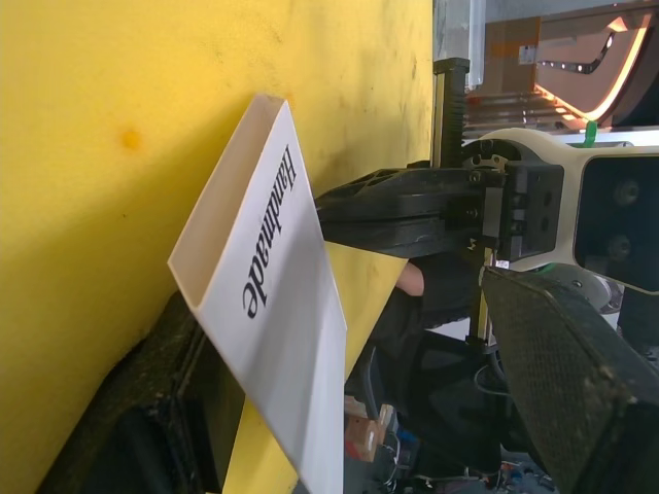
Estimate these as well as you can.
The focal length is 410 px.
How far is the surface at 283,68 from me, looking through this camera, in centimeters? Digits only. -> 11.5
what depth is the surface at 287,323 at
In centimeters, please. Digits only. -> 8.2
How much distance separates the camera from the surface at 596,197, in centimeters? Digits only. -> 14.1
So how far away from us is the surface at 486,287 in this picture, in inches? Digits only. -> 4.0
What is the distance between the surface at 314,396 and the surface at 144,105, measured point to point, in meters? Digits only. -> 0.074
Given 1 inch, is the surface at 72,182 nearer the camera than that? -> no
